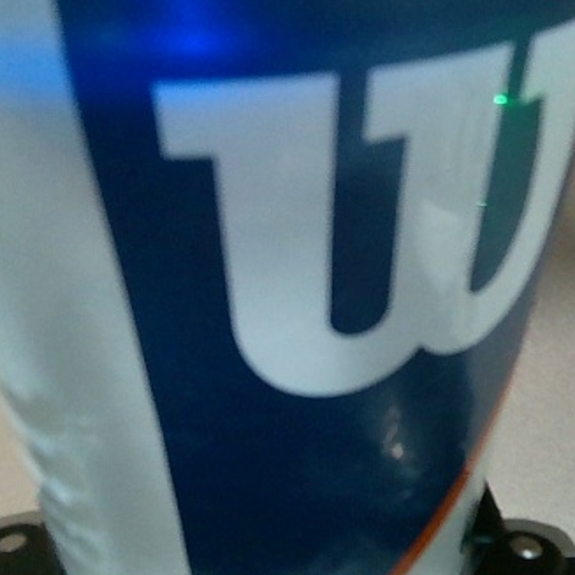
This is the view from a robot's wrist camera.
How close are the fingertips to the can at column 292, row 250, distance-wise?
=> Close to 13.1 cm.
